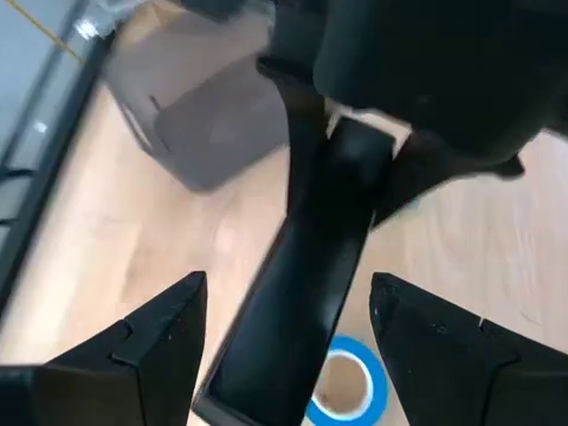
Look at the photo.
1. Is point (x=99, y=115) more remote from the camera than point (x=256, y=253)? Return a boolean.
true
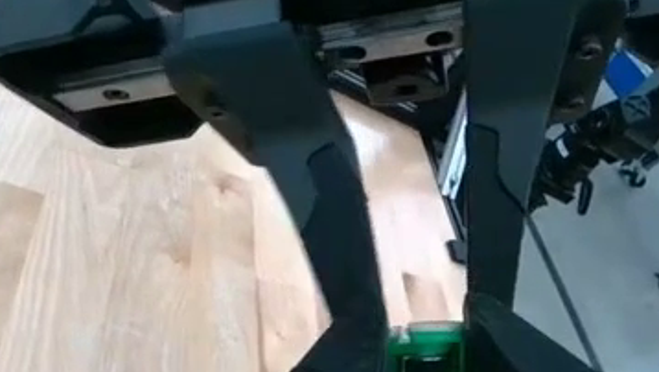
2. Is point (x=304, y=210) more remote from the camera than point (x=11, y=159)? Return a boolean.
false
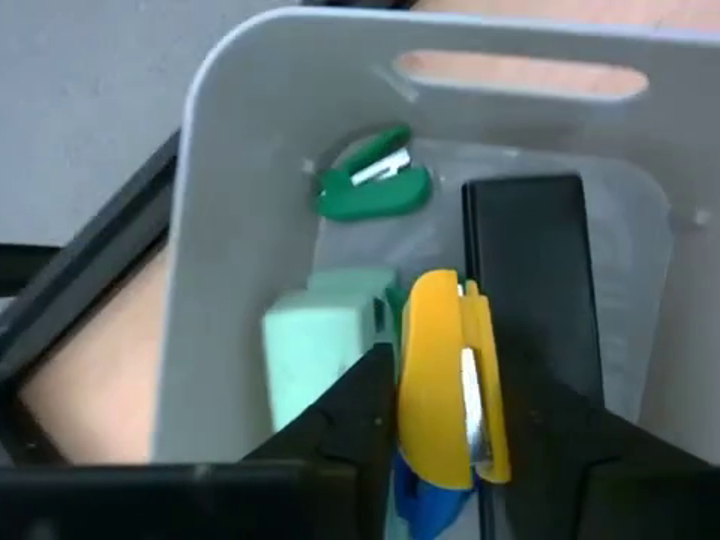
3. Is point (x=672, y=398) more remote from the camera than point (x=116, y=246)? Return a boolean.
false
